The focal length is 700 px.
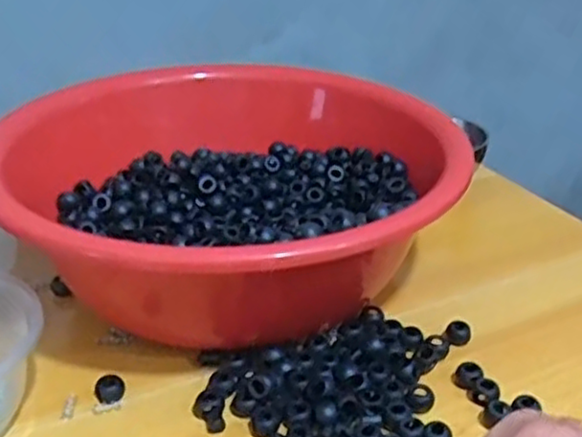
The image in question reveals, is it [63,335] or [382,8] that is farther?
[382,8]

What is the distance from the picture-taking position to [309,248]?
0.385m

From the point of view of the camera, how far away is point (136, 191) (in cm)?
59.3

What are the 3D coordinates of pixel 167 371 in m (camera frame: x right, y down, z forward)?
(-0.080, 0.100, 0.467)

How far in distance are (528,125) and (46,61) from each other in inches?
25.56

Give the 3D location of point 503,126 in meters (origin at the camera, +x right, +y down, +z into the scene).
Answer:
(0.305, -0.132, 0.986)

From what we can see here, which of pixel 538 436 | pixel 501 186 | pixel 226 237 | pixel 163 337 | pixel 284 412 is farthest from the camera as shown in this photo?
pixel 501 186

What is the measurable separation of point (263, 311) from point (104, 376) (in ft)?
0.369

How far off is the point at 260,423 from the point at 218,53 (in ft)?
1.511

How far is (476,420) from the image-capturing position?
0.419 metres

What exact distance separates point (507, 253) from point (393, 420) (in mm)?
283

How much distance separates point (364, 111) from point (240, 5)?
226 millimetres

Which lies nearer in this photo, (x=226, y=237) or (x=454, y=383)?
(x=454, y=383)

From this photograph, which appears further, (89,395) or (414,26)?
(414,26)

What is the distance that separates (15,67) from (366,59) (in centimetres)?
43.0

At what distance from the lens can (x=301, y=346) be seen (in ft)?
1.551

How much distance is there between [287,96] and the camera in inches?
25.41

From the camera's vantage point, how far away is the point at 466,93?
0.959 m

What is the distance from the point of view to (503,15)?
0.860 metres

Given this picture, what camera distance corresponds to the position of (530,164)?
3.380 feet

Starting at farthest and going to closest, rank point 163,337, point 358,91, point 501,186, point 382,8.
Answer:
point 382,8, point 501,186, point 358,91, point 163,337

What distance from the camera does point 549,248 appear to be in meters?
0.618

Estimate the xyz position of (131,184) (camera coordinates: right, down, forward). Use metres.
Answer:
(-0.132, -0.028, 0.594)
